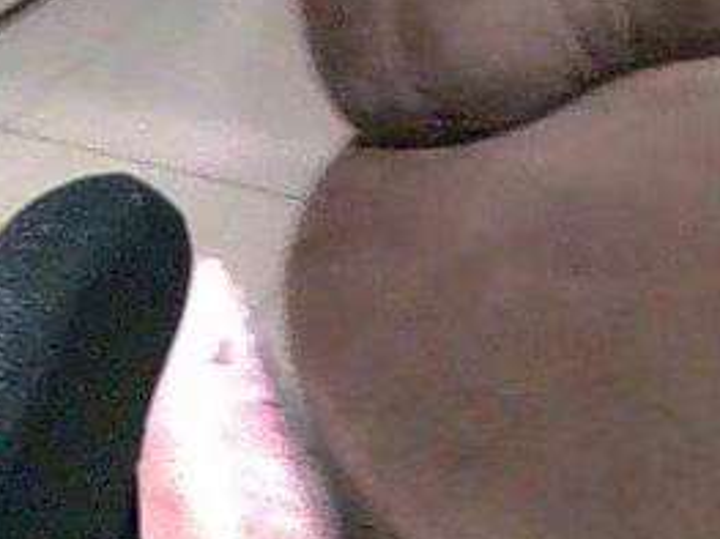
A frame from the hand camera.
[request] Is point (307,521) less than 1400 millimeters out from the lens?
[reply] yep
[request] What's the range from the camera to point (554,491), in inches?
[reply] Roughly 22.4 inches from the viewpoint.
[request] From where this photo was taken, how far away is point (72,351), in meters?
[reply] Close to 0.074 meters.
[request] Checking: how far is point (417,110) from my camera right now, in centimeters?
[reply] I'd estimate 76.8 centimeters.
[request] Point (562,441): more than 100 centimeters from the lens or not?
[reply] nope
